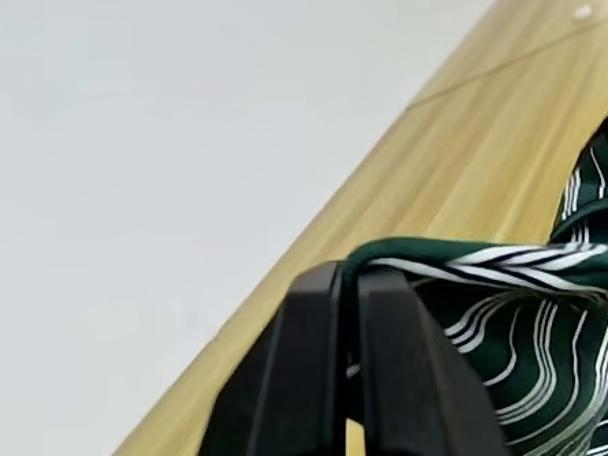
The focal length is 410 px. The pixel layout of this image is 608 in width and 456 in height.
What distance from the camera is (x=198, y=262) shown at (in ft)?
1.957

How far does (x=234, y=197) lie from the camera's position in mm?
616

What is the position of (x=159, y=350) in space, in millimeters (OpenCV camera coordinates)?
(-204, 173, 576)

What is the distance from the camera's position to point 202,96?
0.589m

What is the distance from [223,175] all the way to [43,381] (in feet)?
1.160

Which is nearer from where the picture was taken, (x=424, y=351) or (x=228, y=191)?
(x=424, y=351)

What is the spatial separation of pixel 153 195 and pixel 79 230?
9.9 centimetres

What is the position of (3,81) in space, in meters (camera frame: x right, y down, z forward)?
(-0.343, -0.167, 0.492)

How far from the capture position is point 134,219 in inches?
21.93

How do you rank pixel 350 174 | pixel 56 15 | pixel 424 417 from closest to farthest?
1. pixel 424 417
2. pixel 56 15
3. pixel 350 174

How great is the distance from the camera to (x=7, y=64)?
19.41 inches

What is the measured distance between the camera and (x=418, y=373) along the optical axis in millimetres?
61

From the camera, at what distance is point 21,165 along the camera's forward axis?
503 mm

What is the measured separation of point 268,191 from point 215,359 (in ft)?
0.862

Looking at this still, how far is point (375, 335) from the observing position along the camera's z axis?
0.067 m

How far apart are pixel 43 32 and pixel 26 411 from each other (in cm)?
45.8

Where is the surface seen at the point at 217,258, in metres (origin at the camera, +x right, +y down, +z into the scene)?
(-0.127, 0.046, 0.608)

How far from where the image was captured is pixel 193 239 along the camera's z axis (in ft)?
1.938

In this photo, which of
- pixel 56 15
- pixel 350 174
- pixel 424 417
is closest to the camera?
pixel 424 417

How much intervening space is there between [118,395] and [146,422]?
62 millimetres

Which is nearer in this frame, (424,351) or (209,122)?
(424,351)

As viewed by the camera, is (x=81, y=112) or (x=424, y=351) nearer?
(x=424, y=351)

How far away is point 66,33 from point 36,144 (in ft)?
0.448
